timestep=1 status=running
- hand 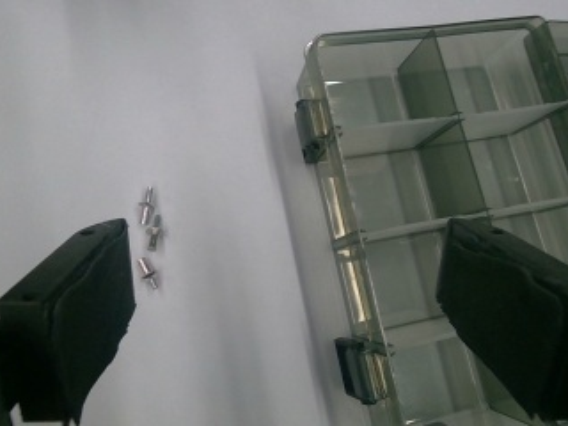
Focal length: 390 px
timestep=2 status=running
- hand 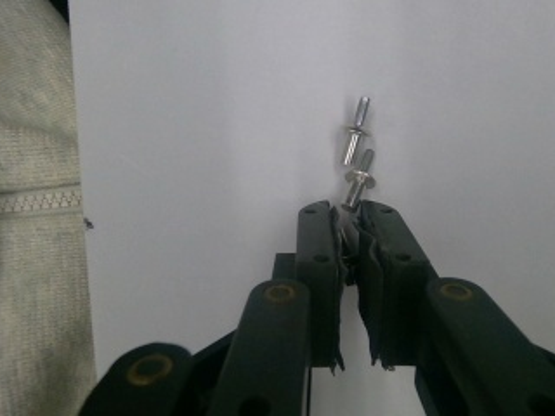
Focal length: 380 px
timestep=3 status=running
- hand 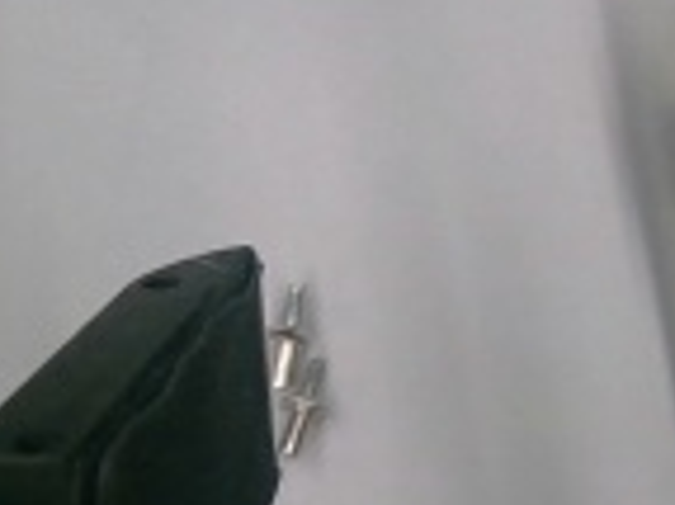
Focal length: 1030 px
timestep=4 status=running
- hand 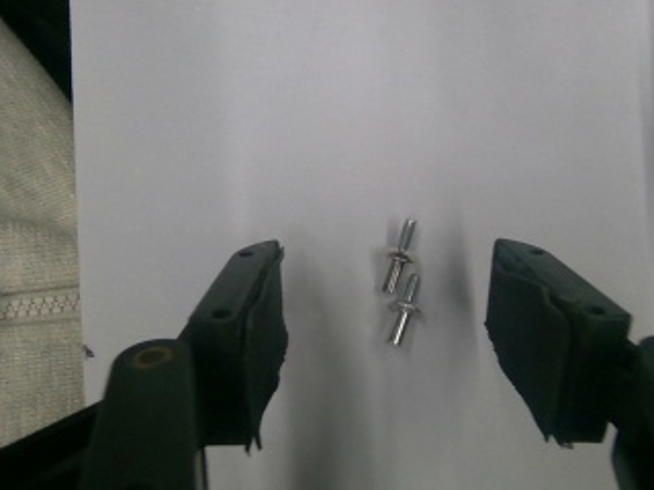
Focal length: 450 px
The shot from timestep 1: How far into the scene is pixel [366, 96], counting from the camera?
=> 23.1 centimetres
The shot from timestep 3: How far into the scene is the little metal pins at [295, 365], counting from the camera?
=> 19.8 centimetres
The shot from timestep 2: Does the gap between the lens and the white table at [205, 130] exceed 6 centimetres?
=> yes
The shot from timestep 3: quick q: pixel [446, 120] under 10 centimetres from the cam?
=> no
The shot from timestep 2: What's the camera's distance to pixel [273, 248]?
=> 11.4 centimetres
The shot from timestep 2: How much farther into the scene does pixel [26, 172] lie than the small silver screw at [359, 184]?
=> 4.0 centimetres
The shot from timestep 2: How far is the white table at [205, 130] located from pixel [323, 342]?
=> 7.2 centimetres
